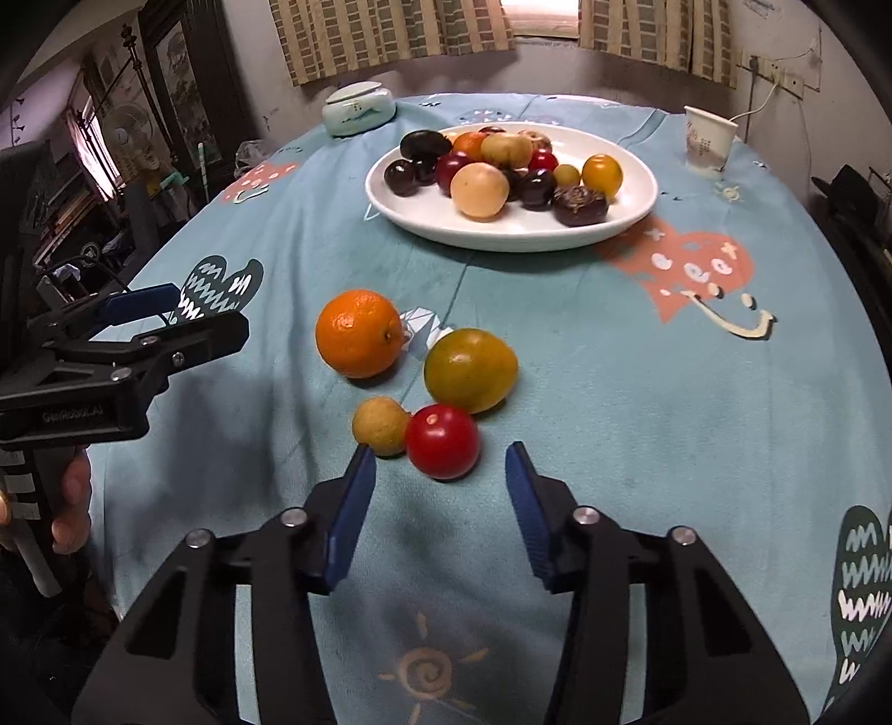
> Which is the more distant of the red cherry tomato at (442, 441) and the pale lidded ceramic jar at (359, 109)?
the pale lidded ceramic jar
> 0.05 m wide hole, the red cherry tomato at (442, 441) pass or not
yes
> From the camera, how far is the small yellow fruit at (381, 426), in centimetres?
14.5 cm
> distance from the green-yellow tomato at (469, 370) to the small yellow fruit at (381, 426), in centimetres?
4.5 cm
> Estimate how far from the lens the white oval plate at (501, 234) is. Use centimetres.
18.9 cm
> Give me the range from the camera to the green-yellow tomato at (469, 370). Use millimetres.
143 mm
